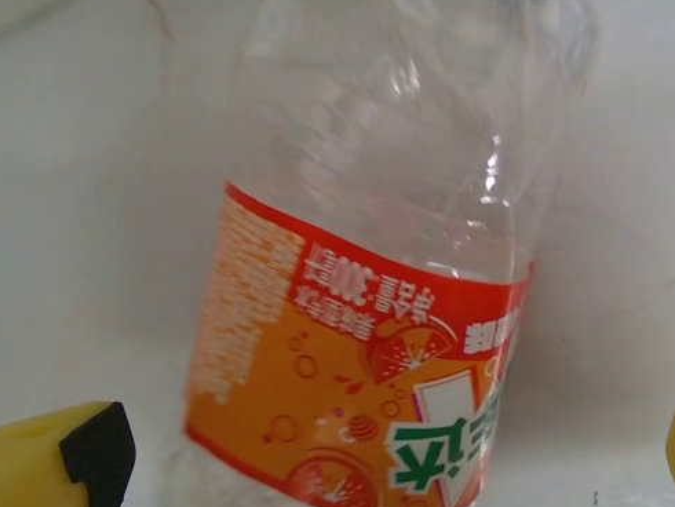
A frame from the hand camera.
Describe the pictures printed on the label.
It has orange slices and small bubble-like circles.
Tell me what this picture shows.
A clear plastic drink bottle with an orange and red label lies upside down in view on a pale surface, near yellow and black gripper parts.
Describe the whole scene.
A clear, empty-looking plastic bottle with an orange label lies on a whitish surface with a few faint marks. The label's printing appears upside down, and the bottle's neck isn't in view. A yellow gripper finger with a black tip shows at the lower left, and a bit of yellow shows at the right edge.
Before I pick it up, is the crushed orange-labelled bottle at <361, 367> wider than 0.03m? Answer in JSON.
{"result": true}
